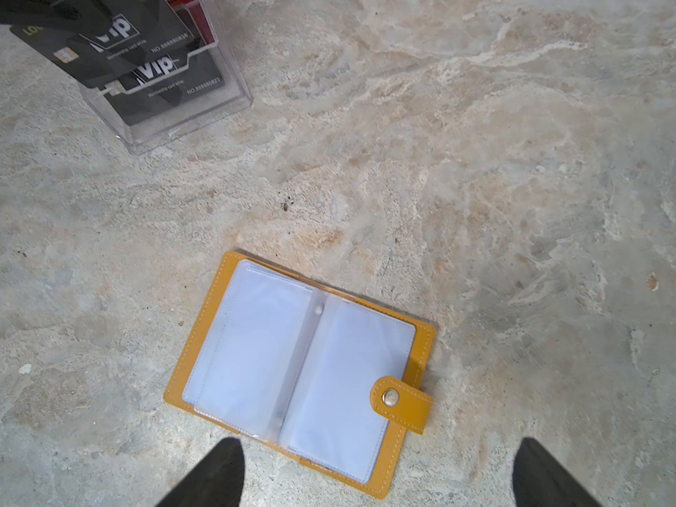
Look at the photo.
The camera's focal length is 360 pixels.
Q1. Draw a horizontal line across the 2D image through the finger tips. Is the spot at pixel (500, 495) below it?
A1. yes

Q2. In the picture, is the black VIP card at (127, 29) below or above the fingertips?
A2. above

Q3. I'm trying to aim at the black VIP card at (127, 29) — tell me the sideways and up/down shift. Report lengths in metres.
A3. 0.154 to the left; 0.105 up

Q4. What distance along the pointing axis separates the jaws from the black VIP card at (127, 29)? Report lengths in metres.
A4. 0.208

